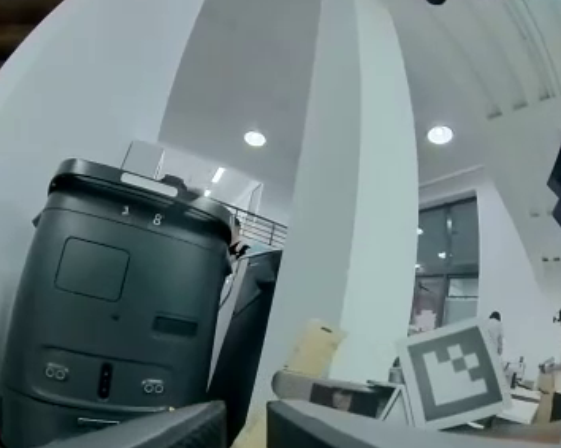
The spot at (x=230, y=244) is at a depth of 69 cm.
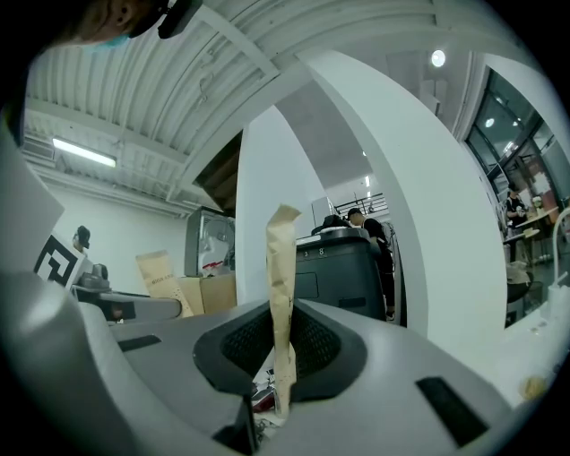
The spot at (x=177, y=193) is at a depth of 208 cm.
